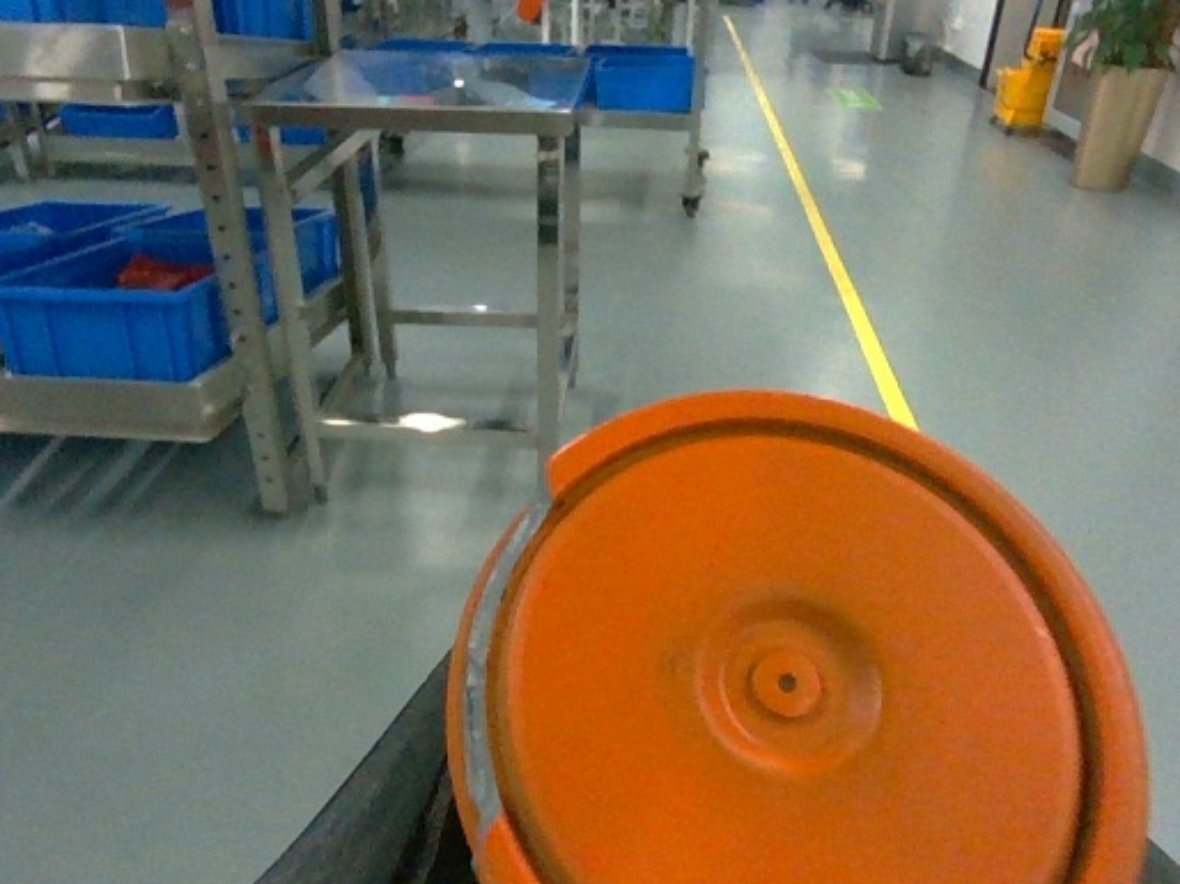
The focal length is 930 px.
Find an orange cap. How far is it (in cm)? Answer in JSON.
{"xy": [795, 715], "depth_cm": 6.7}
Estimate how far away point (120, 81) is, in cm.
127.4
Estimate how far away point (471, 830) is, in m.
0.07
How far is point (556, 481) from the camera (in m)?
0.07
